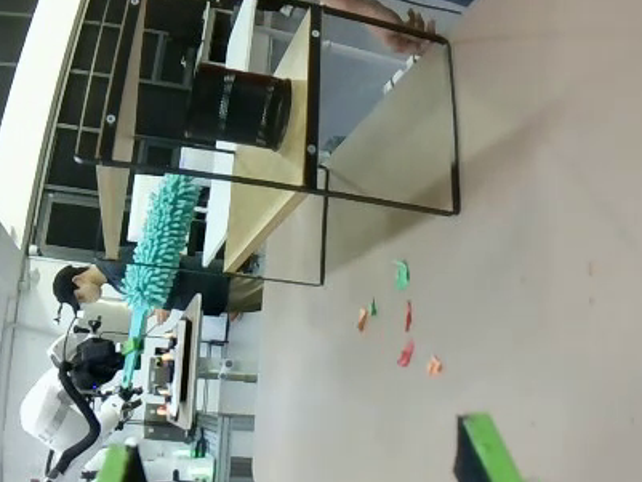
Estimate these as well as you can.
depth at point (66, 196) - 5.33 meters
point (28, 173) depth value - 5.05 meters
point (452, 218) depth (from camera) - 0.57 meters
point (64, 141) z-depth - 5.34 meters
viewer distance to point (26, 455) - 4.88 meters
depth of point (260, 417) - 1.19 meters
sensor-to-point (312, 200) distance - 1.02 meters
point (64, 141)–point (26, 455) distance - 3.18 meters
